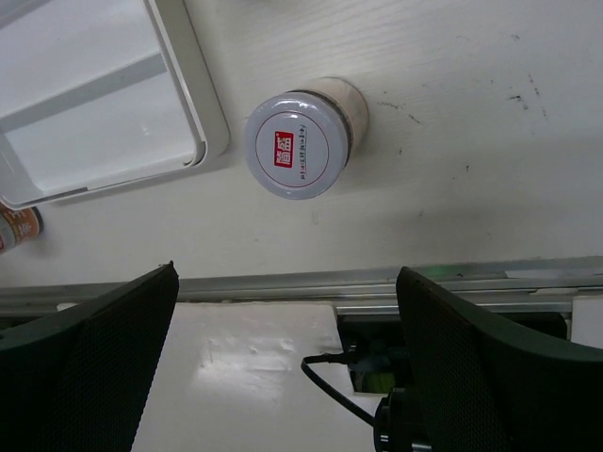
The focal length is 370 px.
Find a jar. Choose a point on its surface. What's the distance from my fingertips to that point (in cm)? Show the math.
Where the fingertips would meet: pixel (286, 272), depth ≈ 14.9 cm
Jar: pixel (304, 132), depth ≈ 20.3 cm
Ahead = object depth - fingertip depth = 20.3 - 14.9 = 5.4 cm
Right of the fingertips ≈ 0.8 cm
Down from the fingertips ≈ -7.1 cm
Distance = sqrt(ahead^2 + right^2 + down^2) = sqrt(5.4^2 + 0.8^2 + (-7.1)^2) = 9.0 cm
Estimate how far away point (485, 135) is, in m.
0.262
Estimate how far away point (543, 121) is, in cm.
24.7
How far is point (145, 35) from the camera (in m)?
0.298
